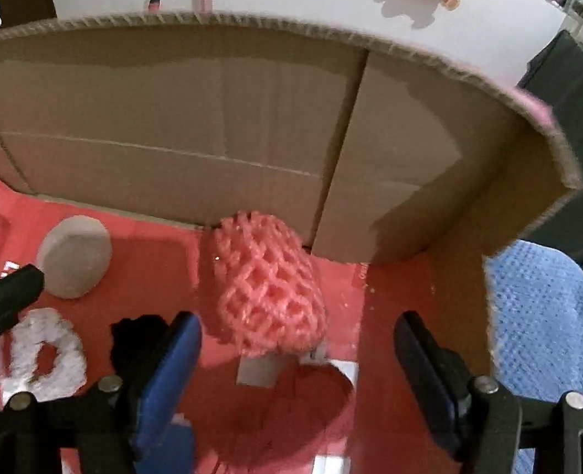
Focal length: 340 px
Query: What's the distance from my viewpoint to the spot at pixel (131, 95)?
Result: 4.6 in
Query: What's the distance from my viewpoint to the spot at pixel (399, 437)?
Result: 5.7 in
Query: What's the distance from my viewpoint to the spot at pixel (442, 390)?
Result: 2.8 in
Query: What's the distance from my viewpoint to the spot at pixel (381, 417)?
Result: 6.2 in
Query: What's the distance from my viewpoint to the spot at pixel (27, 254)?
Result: 7.1 in
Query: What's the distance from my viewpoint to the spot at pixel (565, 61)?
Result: 24.6 in
